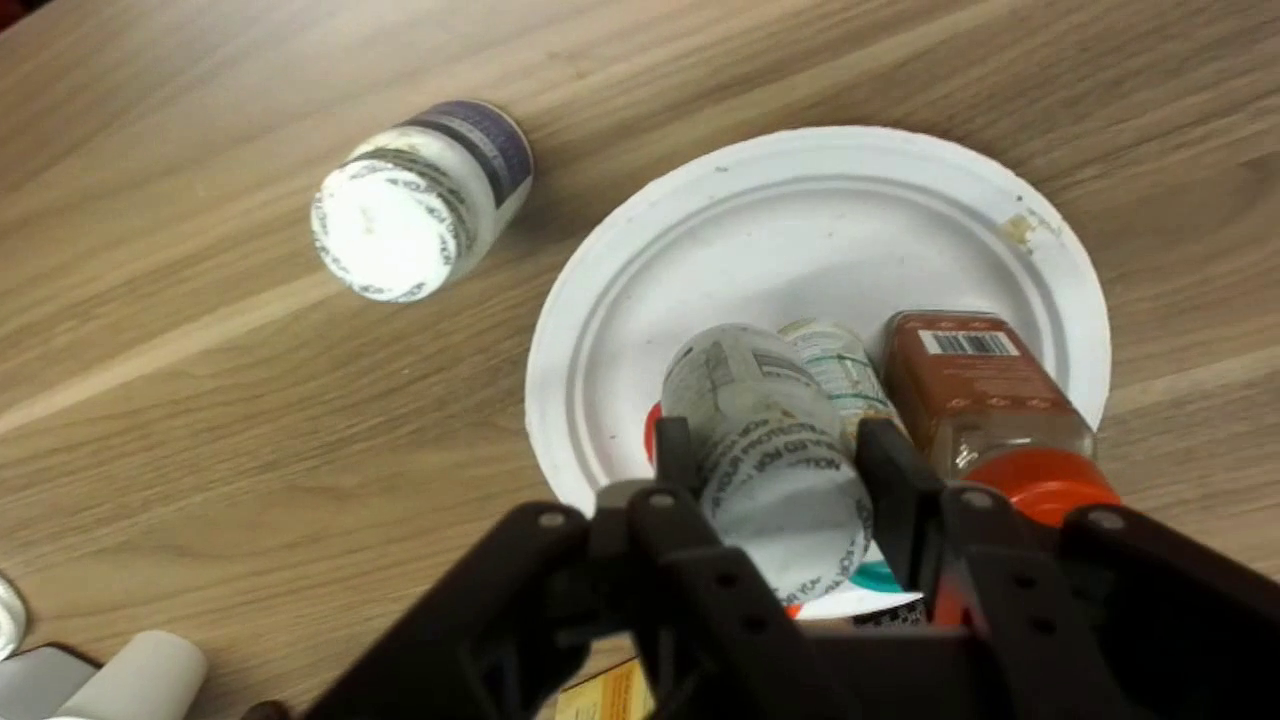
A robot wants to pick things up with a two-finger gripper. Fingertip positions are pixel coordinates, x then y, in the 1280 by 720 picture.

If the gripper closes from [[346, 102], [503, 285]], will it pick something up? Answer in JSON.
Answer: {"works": true}

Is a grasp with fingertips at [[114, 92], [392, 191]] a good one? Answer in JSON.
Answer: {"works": false, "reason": "finger_hits_object"}

